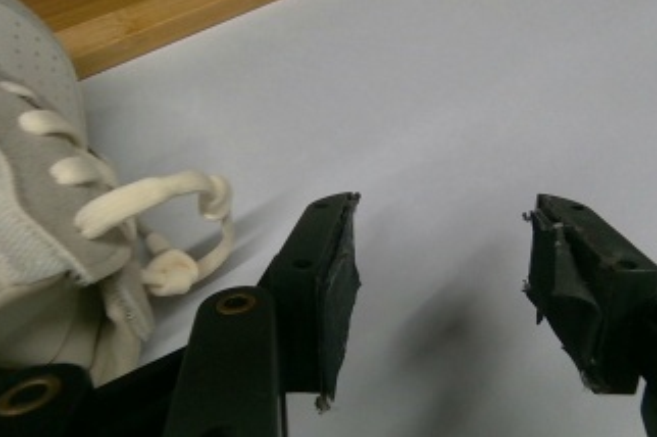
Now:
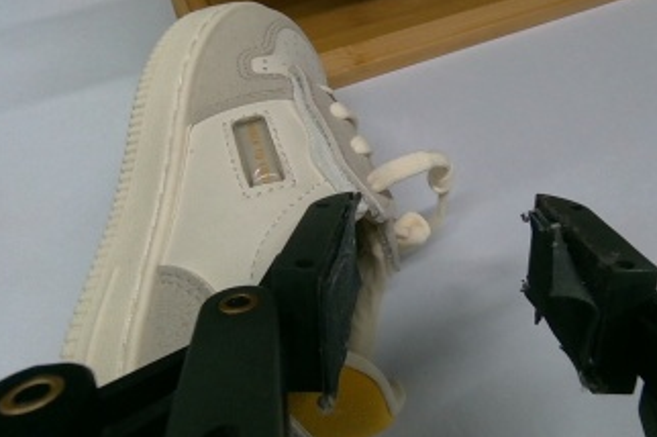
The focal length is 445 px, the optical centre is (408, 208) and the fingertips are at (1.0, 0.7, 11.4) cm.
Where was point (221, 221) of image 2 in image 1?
out of view
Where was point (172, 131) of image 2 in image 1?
out of view
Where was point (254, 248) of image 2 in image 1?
out of view
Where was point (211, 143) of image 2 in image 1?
out of view
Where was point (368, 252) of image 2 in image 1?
[104, 315]
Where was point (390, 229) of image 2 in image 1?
[133, 280]
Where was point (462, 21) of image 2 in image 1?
out of view
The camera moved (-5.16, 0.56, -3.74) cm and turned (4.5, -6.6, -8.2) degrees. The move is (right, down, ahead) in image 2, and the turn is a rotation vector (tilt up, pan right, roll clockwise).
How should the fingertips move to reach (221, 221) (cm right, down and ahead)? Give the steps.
Same point in image 1: out of view, so can't triangulate
Depth by eye ≈ 10.8 cm
Right of the camera = (x - centre x) × depth / focal length = (221 - 408) × 10.8 / 445 = -4.5 cm
Down from the camera = (y - centre y) × depth / focal length = (221 - 208) × 10.8 / 445 = 0.3 cm
Offset = (right, down, depth) - fingertips = (-4.5, 0.3, 10.8) - (1.0, 0.7, 11.4) = (-5.5, -0.4, -0.6) cm
If I closed now, would that point be between the fingertips? no
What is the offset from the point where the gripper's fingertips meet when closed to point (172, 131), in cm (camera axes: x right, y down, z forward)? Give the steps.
Same point in image 1: out of view, so can't triangulate
Depth by eye ≈ 13.9 cm
Right of the camera = (x - centre x) × depth / focal length = (172 - 408) × 13.9 / 445 = -7.4 cm
Down from the camera = (y - centre y) × depth / focal length = (131 - 208) × 13.9 / 445 = -2.4 cm
Offset = (right, down, depth) - fingertips = (-7.4, -2.4, 13.9) - (1.0, 0.7, 11.4) = (-8.4, -3.1, 2.5) cm
If I closed now, would that point be between the fingertips? no
